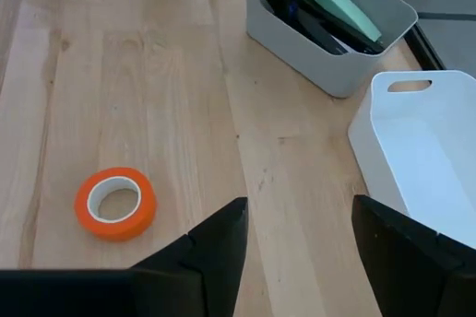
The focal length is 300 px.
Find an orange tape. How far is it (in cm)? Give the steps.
Location: (113, 179)
Edge pixels: (75, 204), (155, 204)
Apparent size = 155 - 75 = 80 px
Physical size: about 6.4 cm
Distance = focal length * physical size / apparent size = 300 * 6.4 / 80 = 24.0 cm
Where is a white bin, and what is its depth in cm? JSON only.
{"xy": [448, 170], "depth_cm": 35.9}
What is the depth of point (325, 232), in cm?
30.0
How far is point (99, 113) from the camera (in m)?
0.316
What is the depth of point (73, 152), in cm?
29.1
